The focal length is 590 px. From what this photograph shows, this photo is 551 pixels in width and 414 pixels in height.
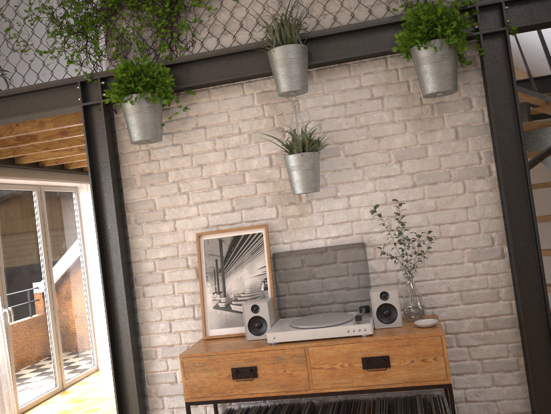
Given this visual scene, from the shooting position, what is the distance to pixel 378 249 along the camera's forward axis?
3.18 meters

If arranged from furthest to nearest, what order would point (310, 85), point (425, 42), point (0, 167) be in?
point (0, 167), point (310, 85), point (425, 42)

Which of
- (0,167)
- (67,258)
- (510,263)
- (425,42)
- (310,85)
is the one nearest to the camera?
(425,42)

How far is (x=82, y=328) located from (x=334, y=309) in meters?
4.73

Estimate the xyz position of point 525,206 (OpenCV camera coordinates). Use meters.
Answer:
(1.26, 0.00, 3.00)

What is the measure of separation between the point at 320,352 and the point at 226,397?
0.51 m

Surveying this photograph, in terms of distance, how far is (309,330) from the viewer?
282 centimetres

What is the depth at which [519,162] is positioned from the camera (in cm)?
300

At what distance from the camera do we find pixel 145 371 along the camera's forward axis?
11.3ft

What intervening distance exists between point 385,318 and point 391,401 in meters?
0.55

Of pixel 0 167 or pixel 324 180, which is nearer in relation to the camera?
pixel 324 180

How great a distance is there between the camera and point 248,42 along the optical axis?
10.8 ft

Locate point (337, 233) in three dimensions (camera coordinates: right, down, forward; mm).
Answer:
(337, 141, 3215)

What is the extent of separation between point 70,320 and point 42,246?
96 cm

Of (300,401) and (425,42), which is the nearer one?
(425,42)

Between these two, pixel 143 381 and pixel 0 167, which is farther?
pixel 0 167

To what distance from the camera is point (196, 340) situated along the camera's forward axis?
3.37 metres

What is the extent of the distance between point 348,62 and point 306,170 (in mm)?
676

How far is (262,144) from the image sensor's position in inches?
130

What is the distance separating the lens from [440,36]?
2.82 m

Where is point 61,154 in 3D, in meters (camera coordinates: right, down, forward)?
(-1.99, -0.48, 5.47)

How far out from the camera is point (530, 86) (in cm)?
529

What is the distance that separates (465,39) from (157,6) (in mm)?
1667
